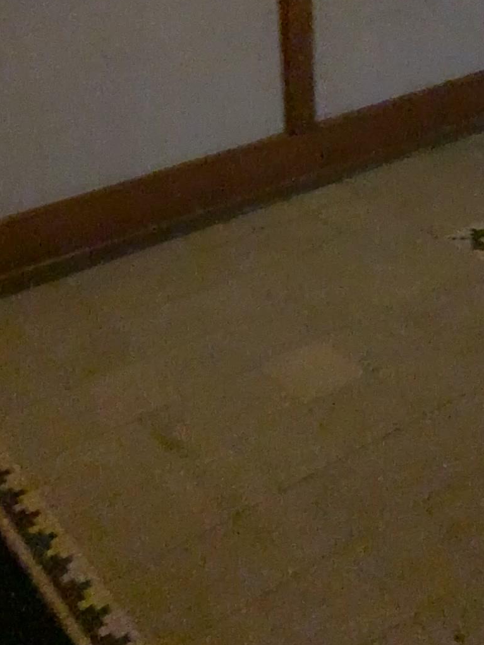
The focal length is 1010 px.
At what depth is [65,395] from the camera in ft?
8.08

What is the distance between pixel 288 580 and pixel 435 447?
18.9 inches

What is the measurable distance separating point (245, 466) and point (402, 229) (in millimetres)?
1144

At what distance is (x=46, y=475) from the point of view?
2231mm

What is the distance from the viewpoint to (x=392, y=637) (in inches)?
71.4

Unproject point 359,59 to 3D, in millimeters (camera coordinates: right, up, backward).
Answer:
(384, 866, -3259)

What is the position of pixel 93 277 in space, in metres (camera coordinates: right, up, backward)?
(-0.42, 0.13, -2.93)

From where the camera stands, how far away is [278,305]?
2.74m

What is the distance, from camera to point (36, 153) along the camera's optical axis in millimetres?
2792

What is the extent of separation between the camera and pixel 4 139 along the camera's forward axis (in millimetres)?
2723

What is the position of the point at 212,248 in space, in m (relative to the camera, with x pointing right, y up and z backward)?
(-0.09, 0.22, -3.03)

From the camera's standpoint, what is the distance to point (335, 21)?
3143mm

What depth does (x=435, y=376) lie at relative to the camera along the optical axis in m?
2.44

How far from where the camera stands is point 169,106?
296cm
